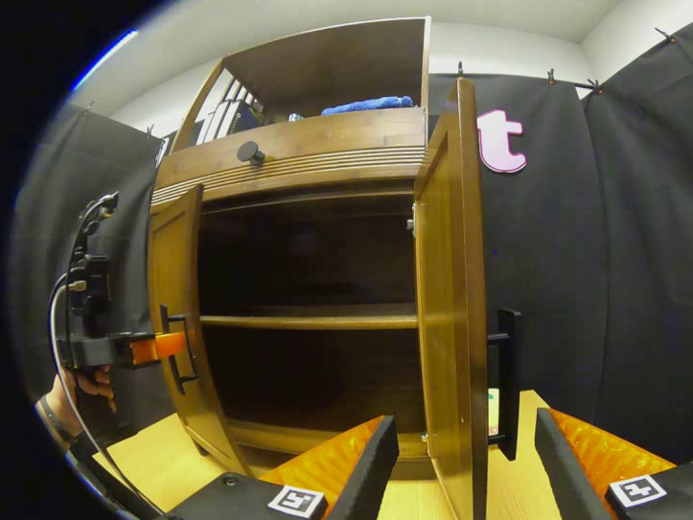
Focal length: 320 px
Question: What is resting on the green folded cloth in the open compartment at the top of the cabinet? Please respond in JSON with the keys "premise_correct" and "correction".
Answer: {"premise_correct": false, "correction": "The cloth in the top compartment is blue rather than green, and nothing can be seen resting on it."}

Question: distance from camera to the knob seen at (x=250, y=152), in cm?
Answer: 47.1 centimeters

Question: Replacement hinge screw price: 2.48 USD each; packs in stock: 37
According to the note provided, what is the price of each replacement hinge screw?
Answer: Each replacement hinge screw is priced at 2.48 USD.

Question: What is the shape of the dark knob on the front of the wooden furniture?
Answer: The knob is round.

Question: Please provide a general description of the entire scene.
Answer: A brown wooden cabinet stands with both of its doors open, revealing an empty interior divided by a shelf. Gripper jaws with orange parts are visible in the foreground, and another black device with an orange tip is at the handle of the left door. Dark curtains hang around the area beneath a white wall and ceiling.

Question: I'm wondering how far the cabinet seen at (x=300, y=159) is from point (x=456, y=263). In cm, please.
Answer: 39.6 centimeters

